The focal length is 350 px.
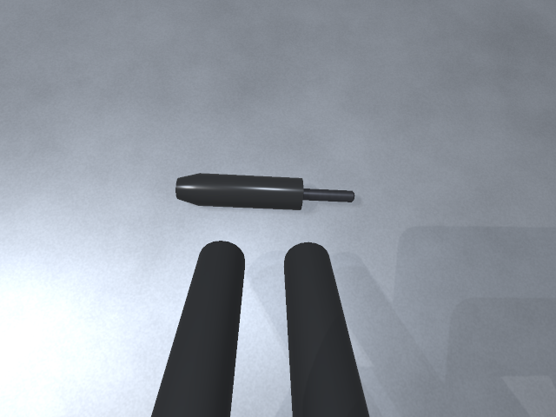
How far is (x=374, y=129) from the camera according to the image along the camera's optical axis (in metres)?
0.138

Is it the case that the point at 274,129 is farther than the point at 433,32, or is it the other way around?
the point at 433,32

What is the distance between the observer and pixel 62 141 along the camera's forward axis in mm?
127

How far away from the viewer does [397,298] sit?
115 millimetres

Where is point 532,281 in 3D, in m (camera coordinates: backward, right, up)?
(-0.121, 0.087, -0.025)

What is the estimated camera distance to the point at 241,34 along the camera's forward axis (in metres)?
0.150

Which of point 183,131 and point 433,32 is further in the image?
point 433,32

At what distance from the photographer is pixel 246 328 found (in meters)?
0.109

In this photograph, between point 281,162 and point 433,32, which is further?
point 433,32

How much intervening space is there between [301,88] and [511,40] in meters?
0.101

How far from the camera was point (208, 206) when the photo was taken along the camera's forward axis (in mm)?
118

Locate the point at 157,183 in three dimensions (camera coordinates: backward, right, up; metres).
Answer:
(-0.123, -0.042, 0.009)

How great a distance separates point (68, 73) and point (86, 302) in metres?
0.089

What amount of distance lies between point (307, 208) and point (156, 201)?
0.052 metres

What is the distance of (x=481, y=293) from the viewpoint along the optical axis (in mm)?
118

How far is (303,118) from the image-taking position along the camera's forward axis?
0.137 m

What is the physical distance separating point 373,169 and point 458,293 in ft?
0.167
